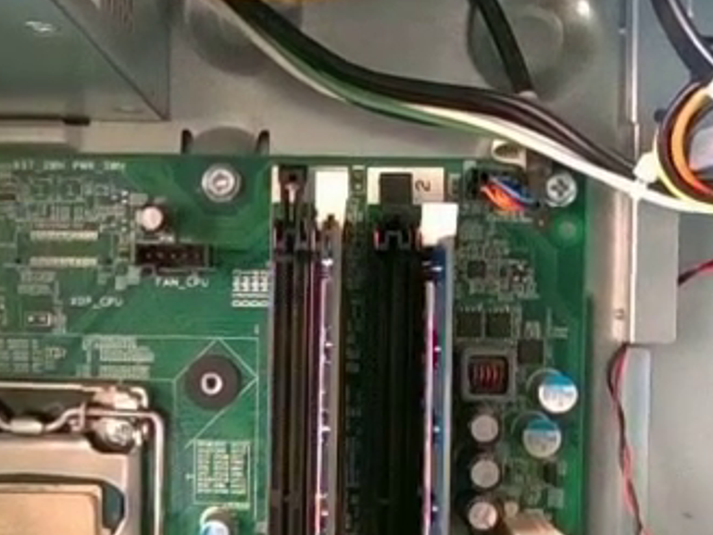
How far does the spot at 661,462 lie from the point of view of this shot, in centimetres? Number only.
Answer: 20.6
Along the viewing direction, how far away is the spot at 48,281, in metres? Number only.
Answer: 0.183
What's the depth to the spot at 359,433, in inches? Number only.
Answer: 7.0
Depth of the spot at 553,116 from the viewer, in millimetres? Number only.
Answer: 183
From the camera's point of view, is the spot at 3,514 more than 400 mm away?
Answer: No
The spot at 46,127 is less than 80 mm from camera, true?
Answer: No
